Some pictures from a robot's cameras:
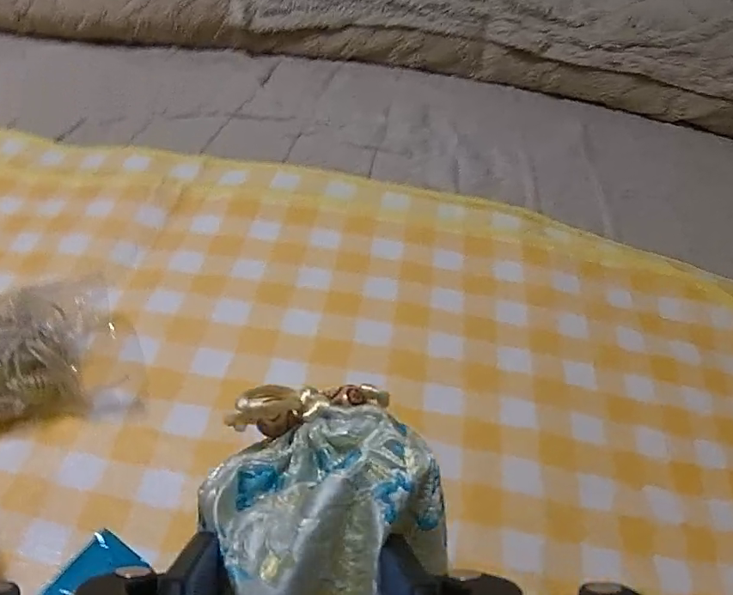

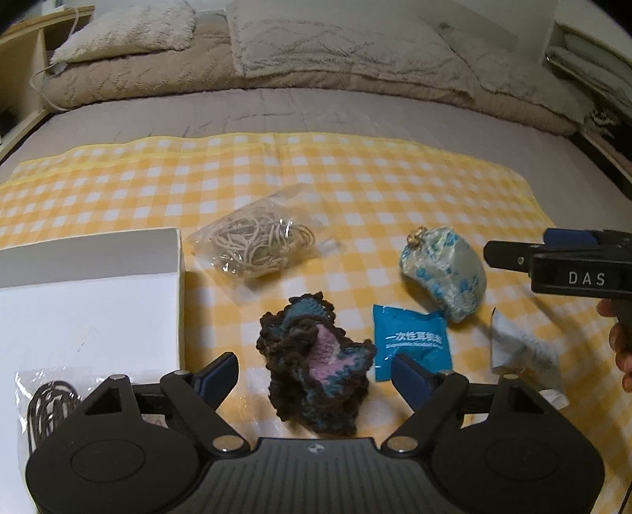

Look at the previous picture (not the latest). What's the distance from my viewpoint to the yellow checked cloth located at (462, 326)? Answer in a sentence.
I'd say 35.4 cm.
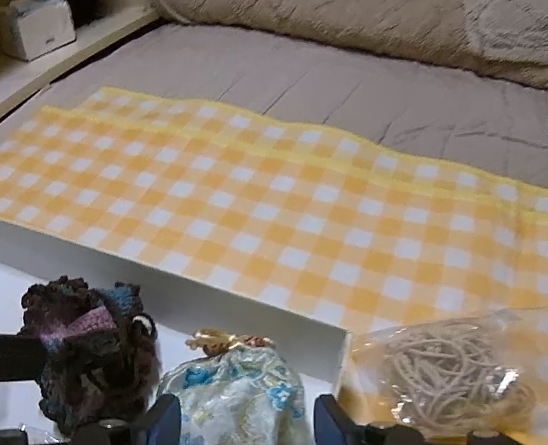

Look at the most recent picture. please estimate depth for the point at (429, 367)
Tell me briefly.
Close to 23.9 cm.
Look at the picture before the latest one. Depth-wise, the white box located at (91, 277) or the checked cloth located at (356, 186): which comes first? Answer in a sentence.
The white box is closer to the camera.
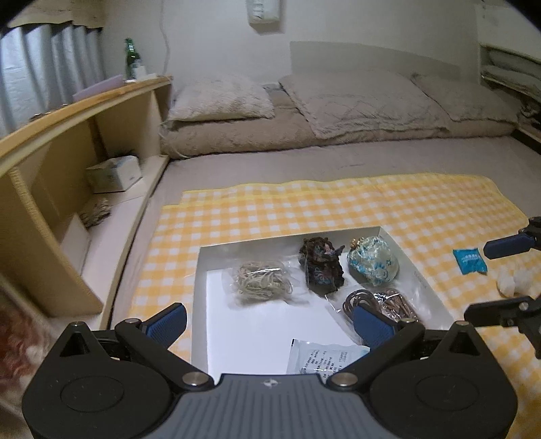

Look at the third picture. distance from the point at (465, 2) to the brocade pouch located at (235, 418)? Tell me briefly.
roughly 66.1 cm
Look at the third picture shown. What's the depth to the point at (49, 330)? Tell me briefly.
21.0 cm.
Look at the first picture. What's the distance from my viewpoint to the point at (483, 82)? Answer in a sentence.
That's 69.2 cm.
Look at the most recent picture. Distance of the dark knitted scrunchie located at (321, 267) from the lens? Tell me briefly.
Somewhere near 35.0 cm.
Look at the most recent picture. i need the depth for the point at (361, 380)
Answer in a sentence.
The depth is 5.6 cm.
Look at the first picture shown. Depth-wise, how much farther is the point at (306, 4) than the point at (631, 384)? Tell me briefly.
Approximately 32.3 cm.
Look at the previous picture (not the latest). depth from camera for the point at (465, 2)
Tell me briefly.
Close to 60.8 cm.
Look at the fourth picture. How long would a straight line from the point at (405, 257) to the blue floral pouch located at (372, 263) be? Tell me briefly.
approx 6.3 cm
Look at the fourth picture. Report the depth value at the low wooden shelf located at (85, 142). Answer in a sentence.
I'd estimate 60.9 cm.
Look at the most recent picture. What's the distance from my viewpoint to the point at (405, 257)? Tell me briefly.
35.4 cm, roughly.
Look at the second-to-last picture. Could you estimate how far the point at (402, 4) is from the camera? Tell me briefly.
About 63.0 cm.
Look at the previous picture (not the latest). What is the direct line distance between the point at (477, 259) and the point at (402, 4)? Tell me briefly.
Just about 46.2 cm.
